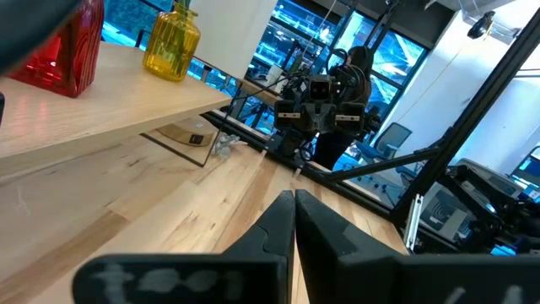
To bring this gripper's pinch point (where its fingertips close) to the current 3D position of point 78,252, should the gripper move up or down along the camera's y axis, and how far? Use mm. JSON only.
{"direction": "down", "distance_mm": 75}

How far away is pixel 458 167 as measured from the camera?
0.716 meters

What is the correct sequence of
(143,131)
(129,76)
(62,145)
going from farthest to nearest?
(129,76) > (143,131) > (62,145)

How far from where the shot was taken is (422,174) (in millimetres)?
738

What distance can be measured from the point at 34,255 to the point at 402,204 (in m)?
0.783

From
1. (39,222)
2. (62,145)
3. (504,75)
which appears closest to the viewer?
(62,145)

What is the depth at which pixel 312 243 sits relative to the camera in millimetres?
77

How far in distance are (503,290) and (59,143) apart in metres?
0.191

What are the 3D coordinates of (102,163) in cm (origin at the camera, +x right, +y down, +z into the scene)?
(-24.4, 1.3, 39.2)

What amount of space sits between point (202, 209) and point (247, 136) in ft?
1.329

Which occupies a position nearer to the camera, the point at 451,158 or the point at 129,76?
the point at 129,76

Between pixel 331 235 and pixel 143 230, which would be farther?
pixel 143 230

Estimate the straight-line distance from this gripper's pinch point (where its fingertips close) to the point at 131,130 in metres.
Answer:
0.164

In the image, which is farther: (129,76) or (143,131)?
(129,76)

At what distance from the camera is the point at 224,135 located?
2.268 feet

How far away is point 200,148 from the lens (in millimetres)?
597

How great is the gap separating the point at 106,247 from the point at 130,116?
5.85 inches

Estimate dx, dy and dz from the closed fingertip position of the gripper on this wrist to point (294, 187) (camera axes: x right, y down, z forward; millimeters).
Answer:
(43, 58, 545)

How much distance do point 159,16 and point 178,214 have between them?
261 millimetres

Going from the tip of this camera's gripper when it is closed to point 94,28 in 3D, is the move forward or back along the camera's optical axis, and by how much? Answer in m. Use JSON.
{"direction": "forward", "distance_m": 0.089}

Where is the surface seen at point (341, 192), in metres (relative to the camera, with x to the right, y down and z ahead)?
(0.197, 0.106, 0.777)

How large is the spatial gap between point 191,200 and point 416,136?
180.99 inches

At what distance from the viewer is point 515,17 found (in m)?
3.678

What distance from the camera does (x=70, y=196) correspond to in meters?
0.314

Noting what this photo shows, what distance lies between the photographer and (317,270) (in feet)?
0.242

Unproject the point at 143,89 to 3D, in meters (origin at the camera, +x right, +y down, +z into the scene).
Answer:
(-0.139, -0.070, 0.295)

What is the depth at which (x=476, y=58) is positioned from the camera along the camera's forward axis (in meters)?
3.911
